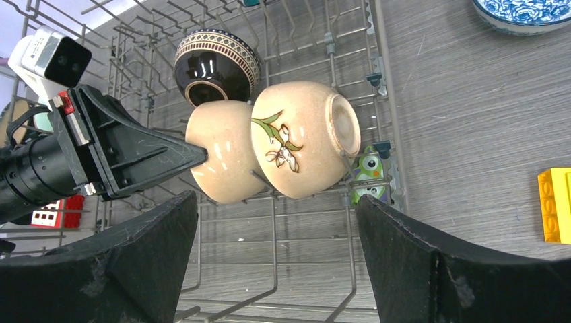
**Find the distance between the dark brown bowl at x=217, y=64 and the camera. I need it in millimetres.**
Around 332 mm.

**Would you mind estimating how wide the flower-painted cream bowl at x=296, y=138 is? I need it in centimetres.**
Maybe 10.0 cm.

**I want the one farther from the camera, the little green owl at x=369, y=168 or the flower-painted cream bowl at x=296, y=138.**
The little green owl is farther.

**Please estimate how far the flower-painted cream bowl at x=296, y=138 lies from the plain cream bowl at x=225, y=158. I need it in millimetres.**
Looks like 75 mm.

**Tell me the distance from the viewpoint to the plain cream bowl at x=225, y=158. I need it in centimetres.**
The camera is 27.5 cm from the plain cream bowl at x=225, y=158.

